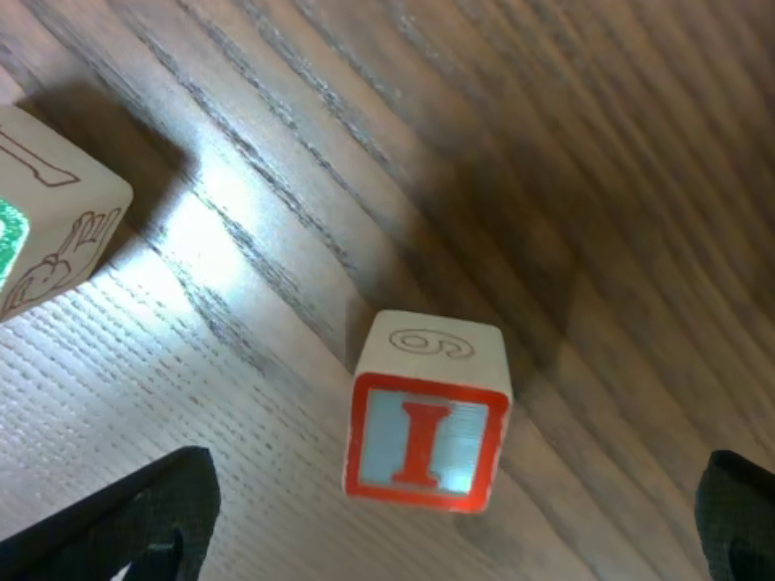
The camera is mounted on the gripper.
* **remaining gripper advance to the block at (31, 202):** 16 mm
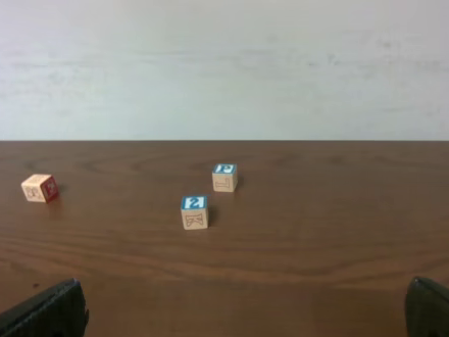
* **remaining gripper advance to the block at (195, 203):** 283 mm
